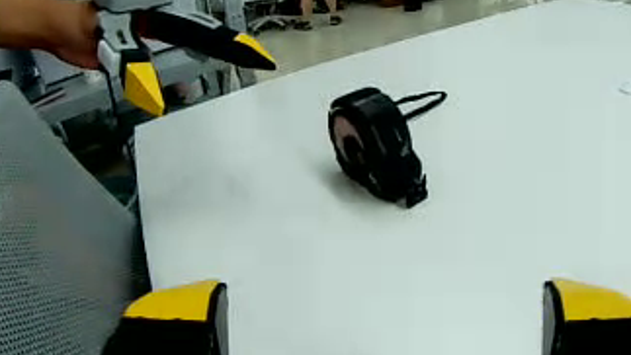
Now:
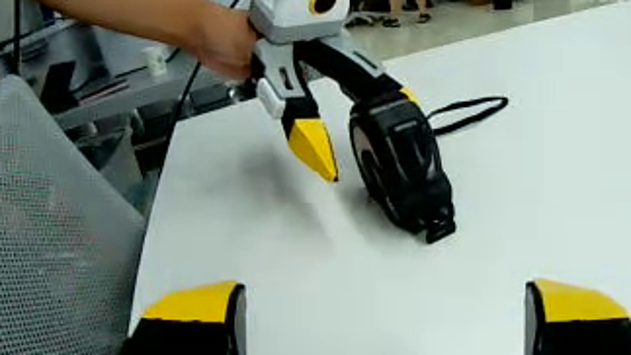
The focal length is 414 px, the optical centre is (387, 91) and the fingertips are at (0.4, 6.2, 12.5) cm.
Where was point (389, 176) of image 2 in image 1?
[372, 155]
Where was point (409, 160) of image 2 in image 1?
[389, 140]
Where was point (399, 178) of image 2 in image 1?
[381, 156]
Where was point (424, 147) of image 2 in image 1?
[401, 130]
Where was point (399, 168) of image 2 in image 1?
[381, 147]
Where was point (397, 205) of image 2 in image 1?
[380, 179]
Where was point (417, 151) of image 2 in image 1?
[396, 132]
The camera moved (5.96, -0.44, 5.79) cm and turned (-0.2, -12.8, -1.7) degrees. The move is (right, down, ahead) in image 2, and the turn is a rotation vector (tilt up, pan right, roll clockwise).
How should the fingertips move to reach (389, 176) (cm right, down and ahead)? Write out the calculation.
In image 1: (372, 155)
Lens distortion: small
Without the rotation = (372, 155) rotated by (0.2, 12.8, 1.7) degrees = (463, 155)
Parallax in x = 463 - 389 = 74 px
Pixels from centre = 463 - 387 = 76 px
Depth = (focal length * move right - pixels from centre * move ahead) / parallax = (414 * 5.96 - 76 * 5.79) / 74 = (2467.44 - 440.04) / 74 = 2027.4 / 74 = 27.4 cm
Right of the camera ~ 0.1 cm
Down from the camera ~ 5.8 cm
From the fingertips = (right, down, depth) - fingertips = (0.1, 5.8, 27.4) - (0.4, 6.2, 12.5) = (-0.3, -0.4, 14.9) cm
Would the fingertips close on that exact spot? no
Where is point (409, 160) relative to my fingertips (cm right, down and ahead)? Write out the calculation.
In image 1: (389, 140)
Lens distortion: small
Without the rotation = (389, 140) rotated by (0.2, 12.8, 1.7) degrees = (482, 141)
Parallax in x = 482 - 409 = 73 px
Pixels from centre = 482 - 387 = 95 px
Depth = (focal length * move right - pixels from centre * move ahead) / parallax = (414 * 5.96 - 95 * 5.79) / 73 = (2467.44 - 550.05) / 73 = 1917.39 / 73 = 26.3 cm
Right of the camera = (x - centre x) * depth / focal length = (409 - 387) * 26.3 / 414 = 1.4 cm
Down from the camera = (y - centre y) * depth / focal length = (160 - 91) * 26.3 / 414 = 4.4 cm
From the fingertips = (right, down, depth) - fingertips = (1.4, 4.4, 26.3) - (0.4, 6.2, 12.5) = (1.0, -1.8, 13.8) cm
Would the fingertips close on that exact spot? no
